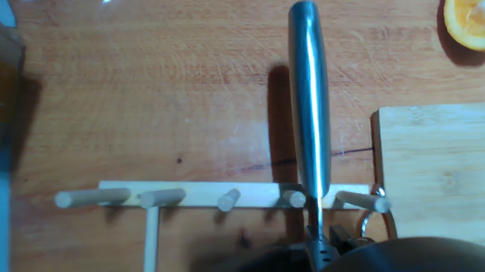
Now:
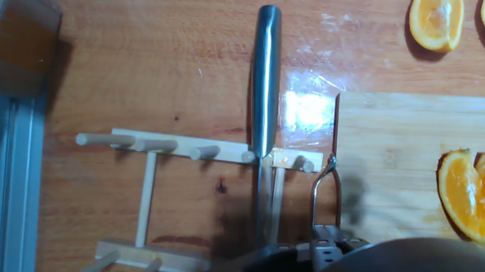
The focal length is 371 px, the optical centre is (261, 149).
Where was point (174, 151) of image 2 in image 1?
[182, 202]
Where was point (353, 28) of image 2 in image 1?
[380, 35]
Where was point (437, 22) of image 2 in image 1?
[482, 18]
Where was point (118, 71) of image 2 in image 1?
[102, 109]
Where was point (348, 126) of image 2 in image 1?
[394, 149]
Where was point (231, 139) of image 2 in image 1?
[251, 179]
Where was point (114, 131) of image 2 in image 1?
[102, 185]
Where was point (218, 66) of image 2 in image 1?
[225, 93]
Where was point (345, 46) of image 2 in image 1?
[374, 56]
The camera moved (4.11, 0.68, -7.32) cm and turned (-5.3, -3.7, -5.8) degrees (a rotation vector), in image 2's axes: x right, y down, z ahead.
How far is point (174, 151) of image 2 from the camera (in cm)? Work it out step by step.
Match in image 1: (182, 202)
Lens distortion: small
Corrected for the turn = (182, 202) rotated by (5.3, 3.7, 5.8) degrees = (204, 160)
Shift in x = 204 − 174 = 30 px
Pixels from centre = 204 − 261 = -57 px
Depth = (focal length × move right − pixels from centre × move ahead) ÷ shift = (371 × 4.11 − (-57) × (-7.32)) ÷ 30 = (1524.81 − 417.24) ÷ 30 = 1107.57 ÷ 30 = 36.9 cm
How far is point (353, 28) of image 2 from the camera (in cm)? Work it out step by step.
Match in image 1: (380, 35)
Lens distortion: small
Corrected for the turn = (380, 35) rotated by (5.3, 3.7, 5.8) degrees = (425, 8)
Shift in x = 425 − 353 = 72 px
Pixels from centre = 425 − 261 = 164 px
Depth = (focal length × move right − pixels from centre × move ahead) ÷ shift = (371 × 4.11 − 164 × (-7.32)) ÷ 72 = (1524.81 − (-1200.48)) ÷ 72 = 2725.29 ÷ 72 = 37.9 cm
